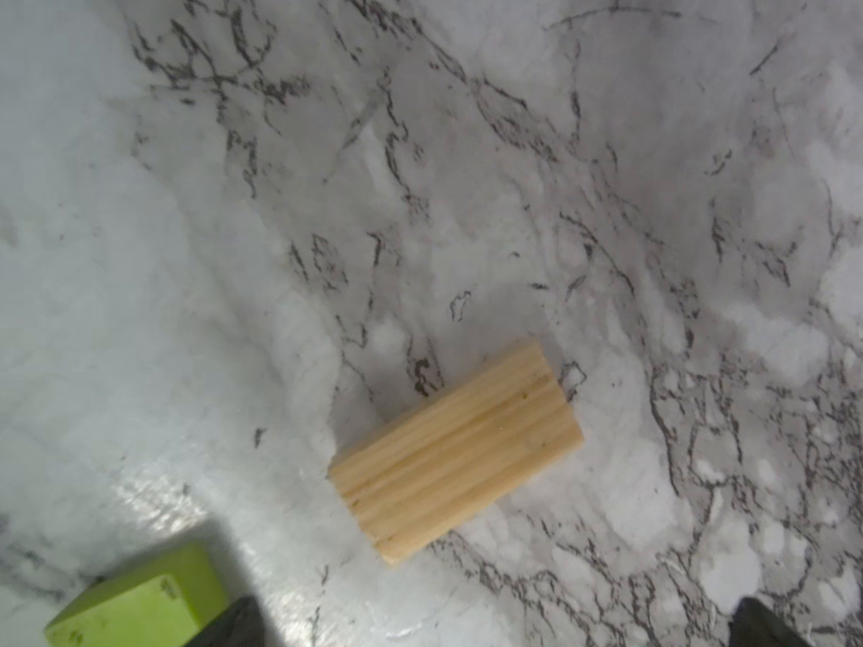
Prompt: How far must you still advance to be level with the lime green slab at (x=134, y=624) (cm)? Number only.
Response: 1.1

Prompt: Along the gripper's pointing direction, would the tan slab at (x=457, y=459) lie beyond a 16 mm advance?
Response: Yes

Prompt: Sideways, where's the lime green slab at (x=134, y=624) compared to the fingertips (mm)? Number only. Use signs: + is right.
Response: -82

